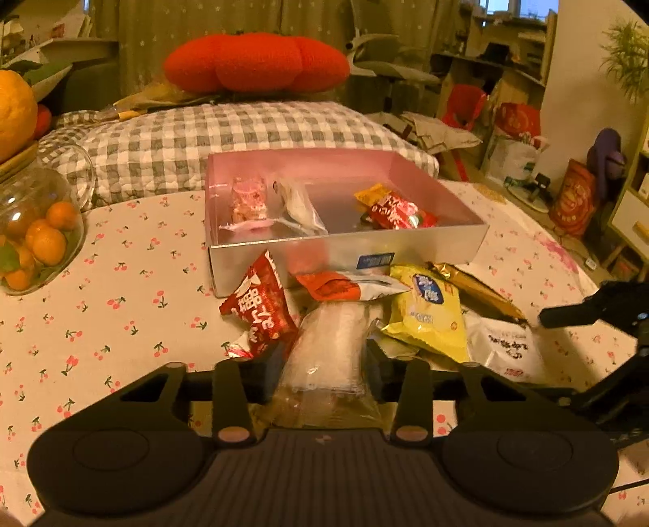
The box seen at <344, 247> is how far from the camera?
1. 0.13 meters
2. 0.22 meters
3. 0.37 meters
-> 2. 0.22 meters
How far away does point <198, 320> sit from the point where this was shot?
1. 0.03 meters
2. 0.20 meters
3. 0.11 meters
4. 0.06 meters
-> 2. 0.20 meters
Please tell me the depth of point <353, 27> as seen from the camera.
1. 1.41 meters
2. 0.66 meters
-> 1. 1.41 meters
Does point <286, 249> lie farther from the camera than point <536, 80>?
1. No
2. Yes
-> 1. No
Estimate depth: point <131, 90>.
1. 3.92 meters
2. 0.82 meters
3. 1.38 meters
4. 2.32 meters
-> 3. 1.38 meters
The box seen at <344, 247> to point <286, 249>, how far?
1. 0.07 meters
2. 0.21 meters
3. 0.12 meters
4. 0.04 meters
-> 4. 0.04 meters
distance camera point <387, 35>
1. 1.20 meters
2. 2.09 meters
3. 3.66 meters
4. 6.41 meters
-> 1. 1.20 meters
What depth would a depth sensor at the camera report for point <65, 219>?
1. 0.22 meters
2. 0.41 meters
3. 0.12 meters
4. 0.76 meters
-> 1. 0.22 meters
